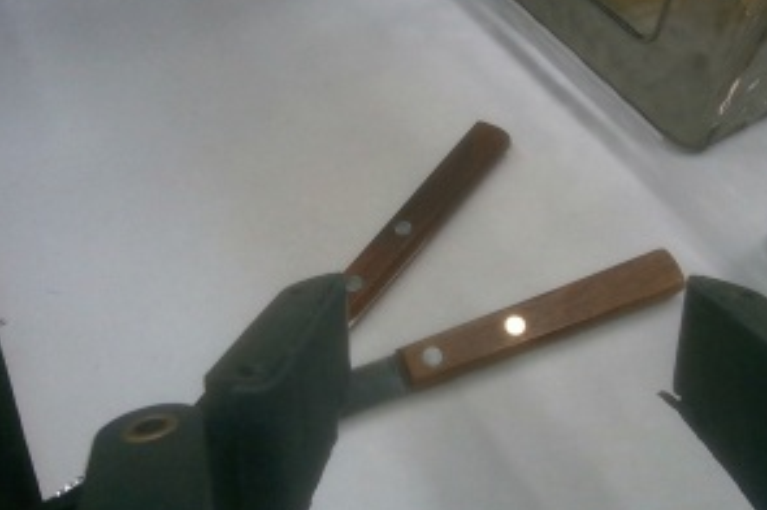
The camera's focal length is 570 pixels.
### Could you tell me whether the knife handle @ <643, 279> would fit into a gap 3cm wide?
yes

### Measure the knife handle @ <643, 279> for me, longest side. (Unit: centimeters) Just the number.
9.6

